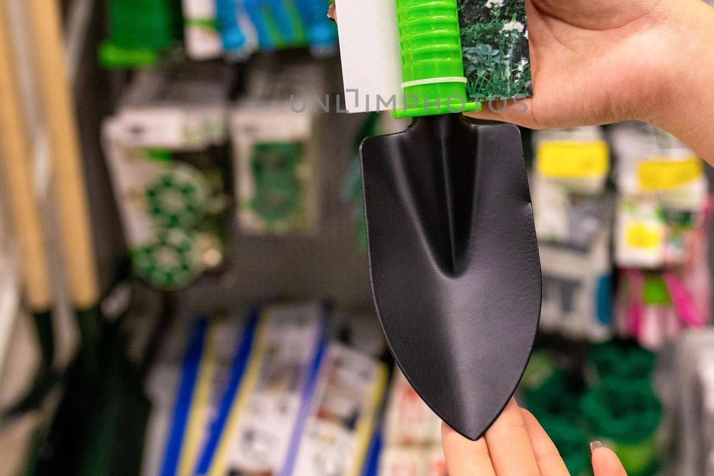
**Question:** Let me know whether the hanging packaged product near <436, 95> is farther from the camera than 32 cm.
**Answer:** yep

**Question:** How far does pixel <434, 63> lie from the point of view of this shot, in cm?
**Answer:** 50.9 cm from the camera.

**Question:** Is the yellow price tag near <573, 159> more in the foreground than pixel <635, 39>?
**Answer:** nope

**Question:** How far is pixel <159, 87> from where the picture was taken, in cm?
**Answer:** That's 87.8 cm.

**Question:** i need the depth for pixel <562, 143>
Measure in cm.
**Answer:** Roughly 80.2 cm.

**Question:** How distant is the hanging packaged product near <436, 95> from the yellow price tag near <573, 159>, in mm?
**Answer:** About 314 mm, straight-line.

